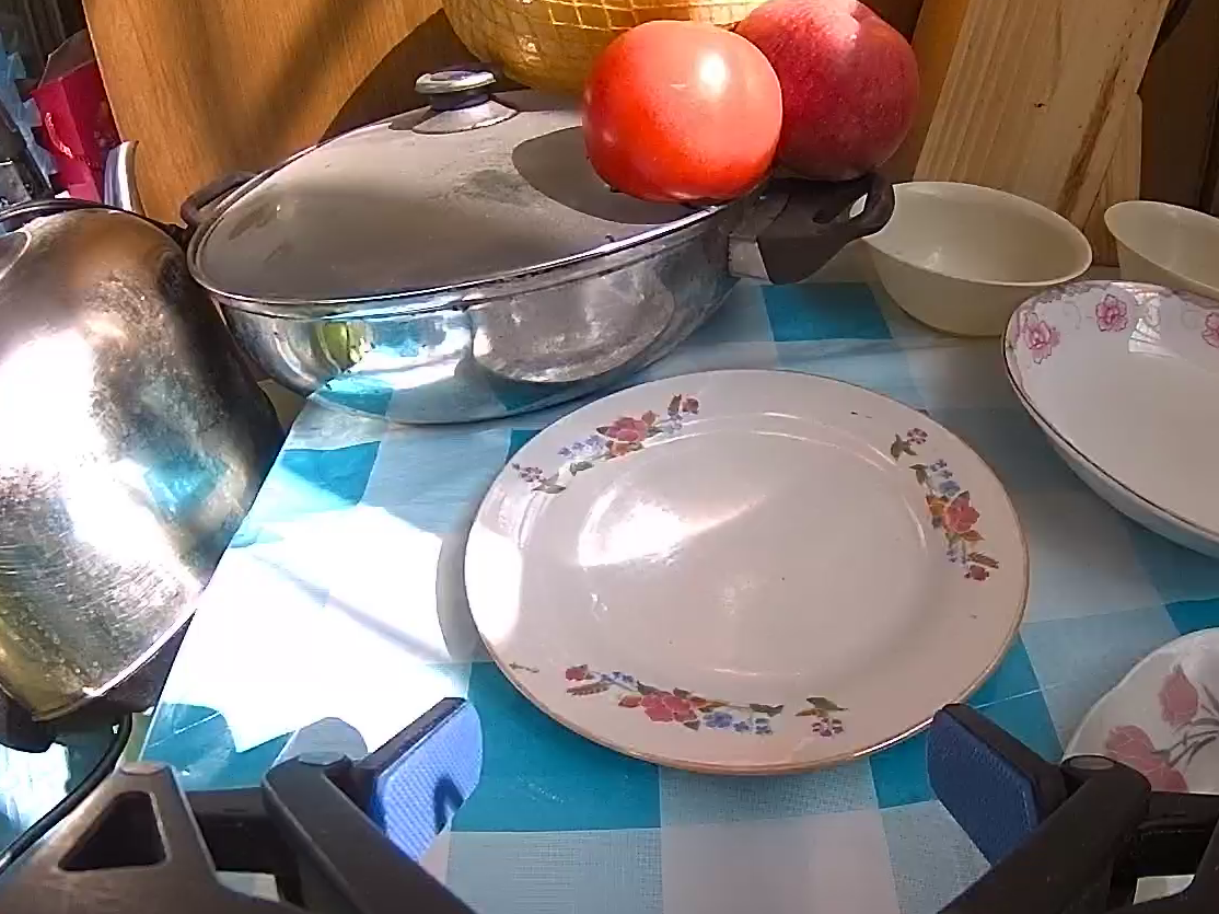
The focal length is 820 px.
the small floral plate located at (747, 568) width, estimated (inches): 6.7
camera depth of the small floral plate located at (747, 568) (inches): 10.0
